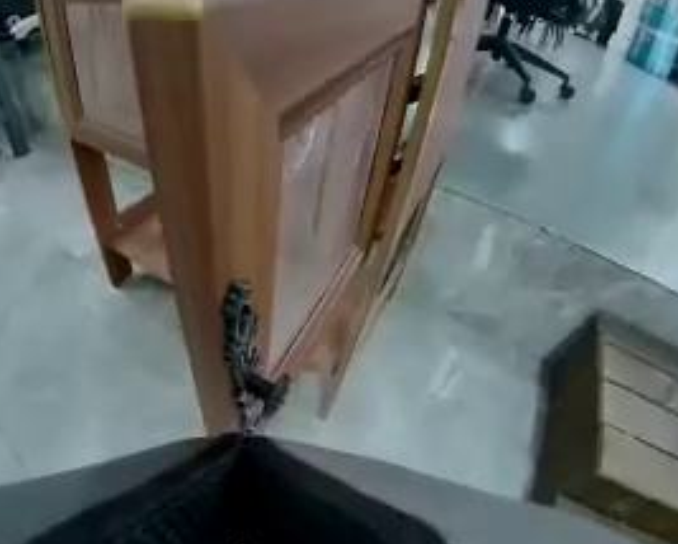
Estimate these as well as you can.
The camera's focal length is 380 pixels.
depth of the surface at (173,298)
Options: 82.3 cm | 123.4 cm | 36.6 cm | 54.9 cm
82.3 cm
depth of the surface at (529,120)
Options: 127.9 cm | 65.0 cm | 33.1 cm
127.9 cm
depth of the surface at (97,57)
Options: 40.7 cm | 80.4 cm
40.7 cm
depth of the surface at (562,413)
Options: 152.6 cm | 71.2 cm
71.2 cm
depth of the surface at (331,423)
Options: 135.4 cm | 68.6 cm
68.6 cm
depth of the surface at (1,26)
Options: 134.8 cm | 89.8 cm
134.8 cm
